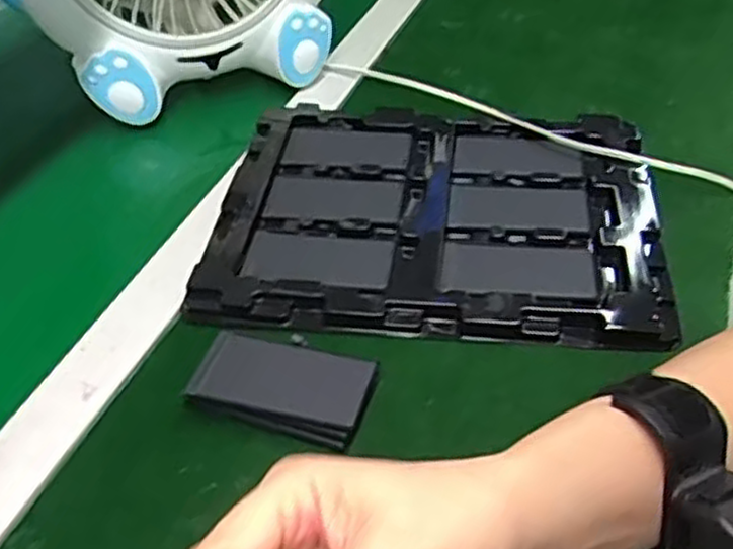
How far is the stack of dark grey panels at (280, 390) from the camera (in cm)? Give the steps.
Edges: (200, 362), (365, 409)
Actual span ≈ 8.7 cm
Span in pixels = sqrt((365 - 200)^2 + (409 - 362)^2) = 172 px
Focal length ≈ 760 px
Distance = focal length * actual span / span in pixels = 760 * 8.7 / 172 = 38.4 cm
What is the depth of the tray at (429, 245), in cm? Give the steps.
Edges: (188, 285), (680, 316)
Actual span ≈ 31.9 cm
Span in pixels = sqrt((680 - 188)^2 + (316 - 285)^2) = 493 px
Distance = focal length * actual span / span in pixels = 760 * 31.9 / 493 = 49.2 cm
